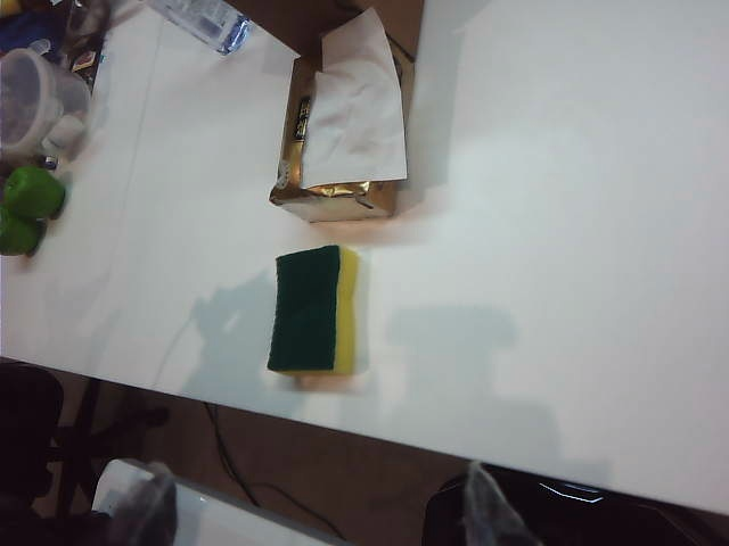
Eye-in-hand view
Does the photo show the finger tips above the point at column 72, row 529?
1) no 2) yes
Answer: 2) yes
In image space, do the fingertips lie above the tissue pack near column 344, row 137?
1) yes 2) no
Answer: 2) no
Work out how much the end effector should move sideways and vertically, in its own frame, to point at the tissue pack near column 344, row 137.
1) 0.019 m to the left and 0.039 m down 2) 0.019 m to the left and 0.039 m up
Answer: 1) 0.019 m to the left and 0.039 m down
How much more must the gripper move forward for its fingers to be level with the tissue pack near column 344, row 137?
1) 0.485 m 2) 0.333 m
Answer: 2) 0.333 m
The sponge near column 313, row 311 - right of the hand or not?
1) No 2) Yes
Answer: 1) No
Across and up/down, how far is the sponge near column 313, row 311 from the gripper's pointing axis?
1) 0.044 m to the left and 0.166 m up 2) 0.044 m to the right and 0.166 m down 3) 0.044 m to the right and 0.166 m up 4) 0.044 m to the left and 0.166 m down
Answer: 4) 0.044 m to the left and 0.166 m down
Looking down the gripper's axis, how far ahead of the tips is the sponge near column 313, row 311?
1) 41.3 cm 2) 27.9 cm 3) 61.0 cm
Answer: 2) 27.9 cm
